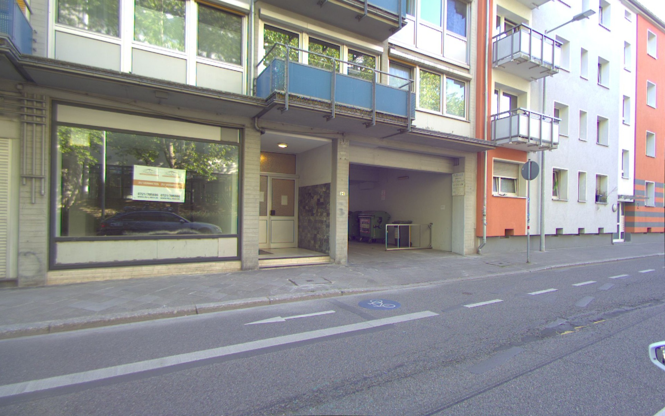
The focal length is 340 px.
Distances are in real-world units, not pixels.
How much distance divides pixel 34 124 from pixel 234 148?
3.82 metres

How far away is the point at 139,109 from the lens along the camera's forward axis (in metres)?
7.18

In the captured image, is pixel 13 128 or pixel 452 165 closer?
pixel 13 128

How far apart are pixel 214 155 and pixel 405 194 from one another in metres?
8.20

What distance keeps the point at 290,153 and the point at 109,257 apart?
6.55 metres

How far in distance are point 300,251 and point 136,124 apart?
494 centimetres

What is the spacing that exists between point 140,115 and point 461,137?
872cm

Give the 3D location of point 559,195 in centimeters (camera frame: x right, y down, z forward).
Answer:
(1013, -67, 1540)

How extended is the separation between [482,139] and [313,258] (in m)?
6.65

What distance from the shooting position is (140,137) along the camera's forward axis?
767cm

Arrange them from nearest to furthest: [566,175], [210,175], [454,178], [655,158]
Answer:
[210,175]
[454,178]
[566,175]
[655,158]

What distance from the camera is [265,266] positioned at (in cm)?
844

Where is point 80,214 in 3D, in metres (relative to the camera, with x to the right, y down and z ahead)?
(-8.06, 0.12, 10.81)

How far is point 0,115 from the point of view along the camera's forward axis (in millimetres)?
6044

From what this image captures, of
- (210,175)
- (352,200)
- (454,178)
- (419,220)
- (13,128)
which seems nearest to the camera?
(13,128)

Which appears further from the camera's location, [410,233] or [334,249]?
[410,233]

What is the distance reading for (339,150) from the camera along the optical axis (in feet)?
31.1

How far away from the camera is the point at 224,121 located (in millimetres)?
8022

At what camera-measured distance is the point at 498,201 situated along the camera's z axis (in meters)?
12.8

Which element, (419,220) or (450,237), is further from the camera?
(419,220)

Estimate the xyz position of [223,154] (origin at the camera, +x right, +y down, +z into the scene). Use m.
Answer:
(-3.02, -1.46, 9.28)

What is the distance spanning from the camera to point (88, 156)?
10975 mm

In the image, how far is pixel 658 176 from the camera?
68.0ft
